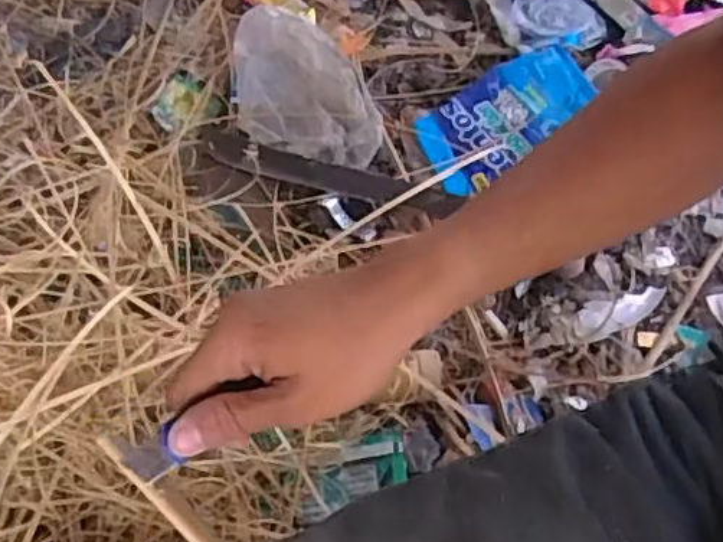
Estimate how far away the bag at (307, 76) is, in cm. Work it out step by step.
Endpoints: (306, 17), (306, 159)
Actual size ~ 14.9 cm
Apparent size = 159 - 17 = 142 px
Focal length ~ 830 px
Distance from the camera = focal length * actual size / apparent size = 830 * 14.9 / 142 = 87.1 cm
